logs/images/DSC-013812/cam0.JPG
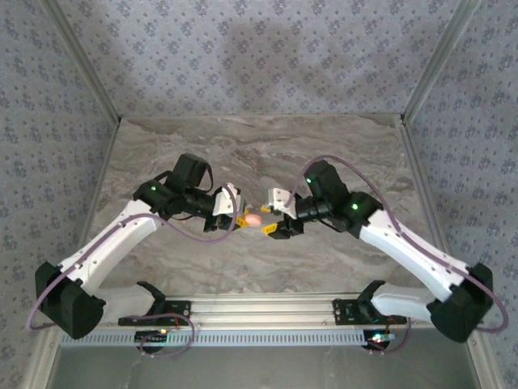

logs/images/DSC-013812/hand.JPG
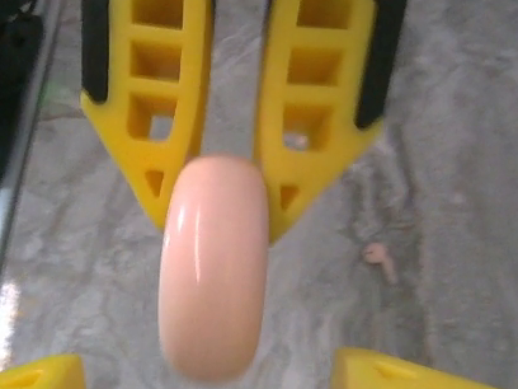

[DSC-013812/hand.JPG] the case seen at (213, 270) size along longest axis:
43 millimeters
